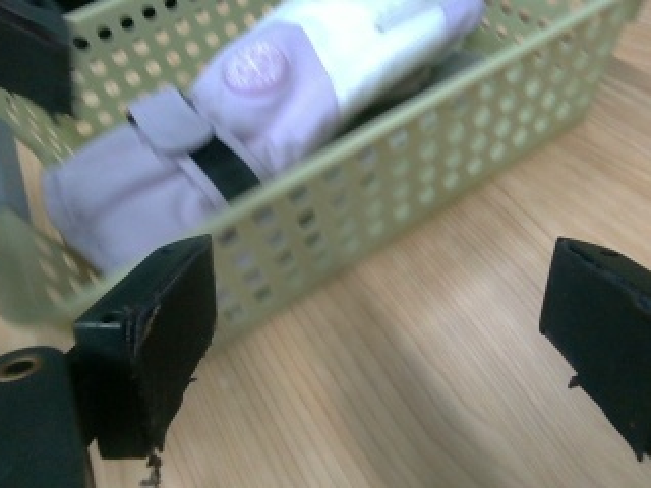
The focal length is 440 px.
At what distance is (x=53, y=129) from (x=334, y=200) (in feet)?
0.699

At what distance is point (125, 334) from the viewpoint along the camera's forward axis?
0.063m

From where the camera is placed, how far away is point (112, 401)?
0.217 ft

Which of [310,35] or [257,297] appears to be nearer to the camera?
[257,297]

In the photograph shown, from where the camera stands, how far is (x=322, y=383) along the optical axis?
19.1cm

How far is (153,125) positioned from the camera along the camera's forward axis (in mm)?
197

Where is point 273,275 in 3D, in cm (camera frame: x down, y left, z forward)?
(1.3, 2.1, 18.5)

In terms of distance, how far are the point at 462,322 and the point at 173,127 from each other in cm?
15.3

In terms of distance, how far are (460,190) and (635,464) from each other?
13.4 centimetres

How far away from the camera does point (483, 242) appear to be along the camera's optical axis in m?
0.215

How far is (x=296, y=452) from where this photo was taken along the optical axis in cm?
17.7

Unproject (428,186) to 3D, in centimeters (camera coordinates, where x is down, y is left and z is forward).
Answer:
(-2.7, -4.8, 20.4)

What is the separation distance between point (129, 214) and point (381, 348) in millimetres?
120

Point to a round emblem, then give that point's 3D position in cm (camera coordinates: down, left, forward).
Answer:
(255, 68), at (-8.2, 3.2, 20.5)

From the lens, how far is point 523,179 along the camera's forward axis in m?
0.232

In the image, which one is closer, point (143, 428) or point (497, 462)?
point (143, 428)

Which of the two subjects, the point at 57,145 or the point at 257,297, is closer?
the point at 257,297

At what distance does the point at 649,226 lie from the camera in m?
0.203

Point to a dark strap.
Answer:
(228, 169)
